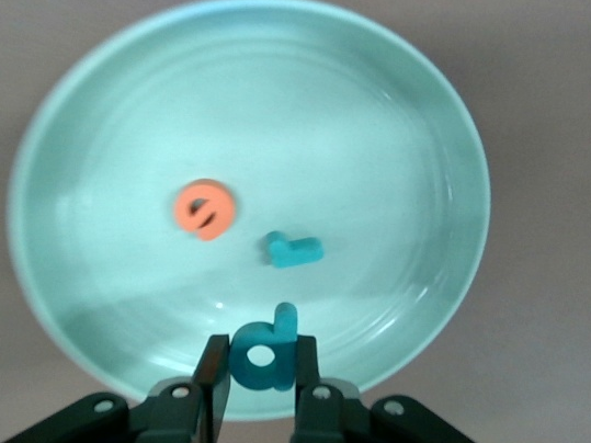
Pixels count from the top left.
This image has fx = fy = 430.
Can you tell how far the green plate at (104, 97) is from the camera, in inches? Around 6.1 in
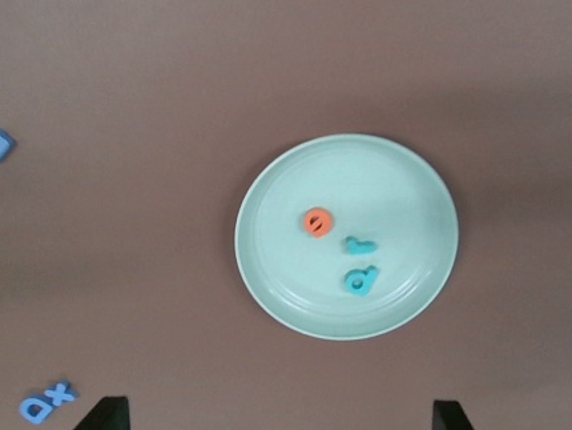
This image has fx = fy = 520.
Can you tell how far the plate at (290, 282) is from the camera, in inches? Around 19.4 in
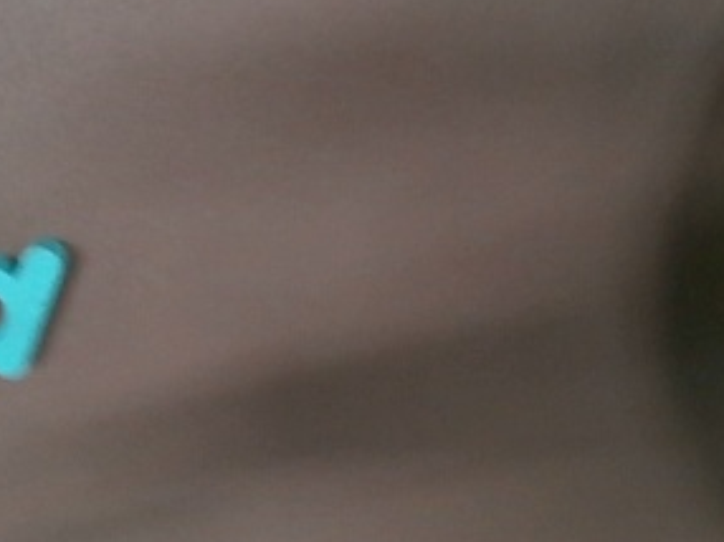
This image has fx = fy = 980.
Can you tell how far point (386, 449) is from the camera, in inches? Around 9.3 in
